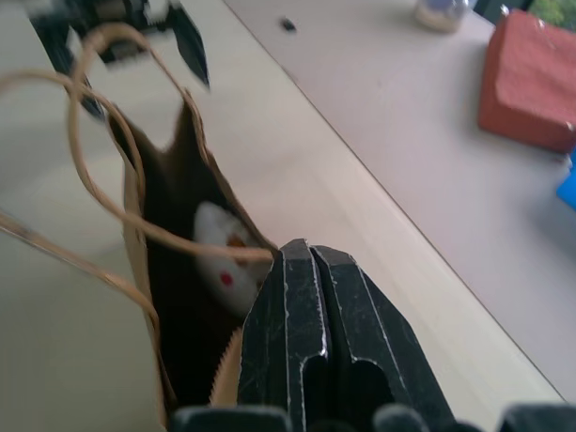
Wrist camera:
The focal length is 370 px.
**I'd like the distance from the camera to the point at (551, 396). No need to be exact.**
approximately 271 millimeters

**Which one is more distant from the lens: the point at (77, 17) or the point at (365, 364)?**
the point at (77, 17)

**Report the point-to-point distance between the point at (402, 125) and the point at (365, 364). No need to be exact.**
approximately 395 millimeters

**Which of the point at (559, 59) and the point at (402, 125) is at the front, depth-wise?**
the point at (402, 125)

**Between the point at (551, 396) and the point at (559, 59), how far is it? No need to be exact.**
approximately 423 millimeters

